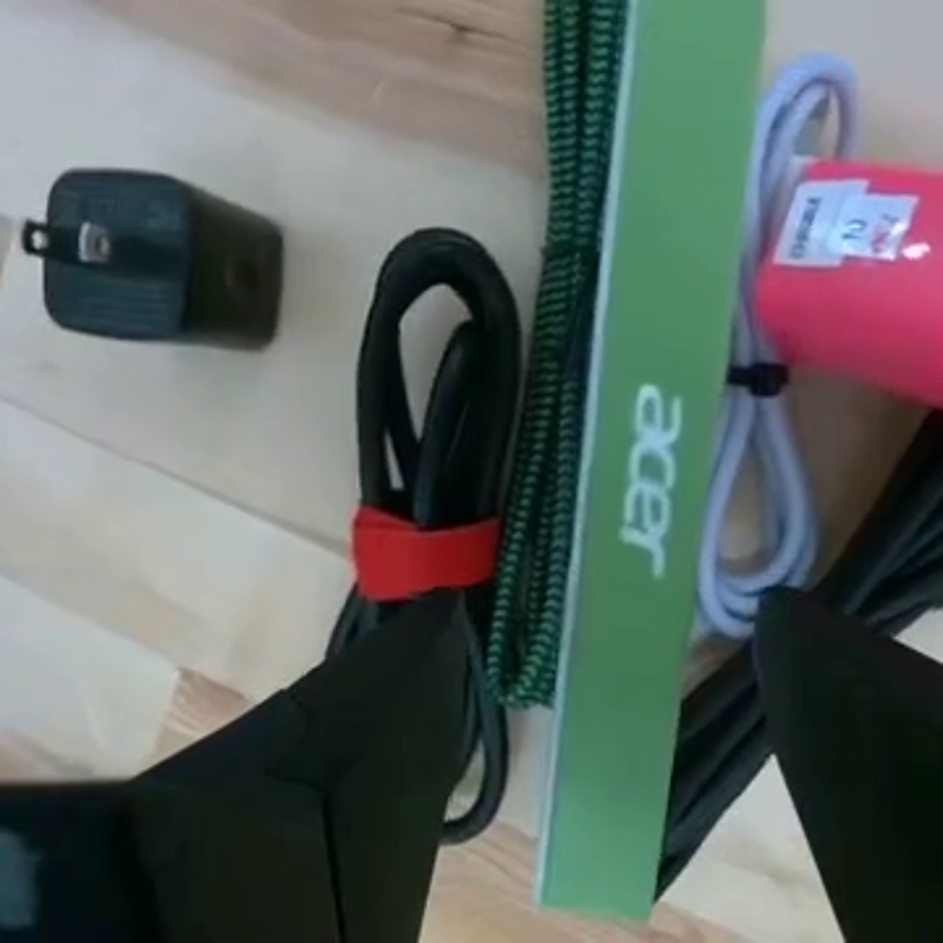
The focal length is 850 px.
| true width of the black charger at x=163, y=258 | 32 millimeters |
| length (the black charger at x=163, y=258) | 52 millimeters |
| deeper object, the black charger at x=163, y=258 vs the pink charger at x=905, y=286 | the black charger |
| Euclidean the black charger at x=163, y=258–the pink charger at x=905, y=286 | 133 millimeters |
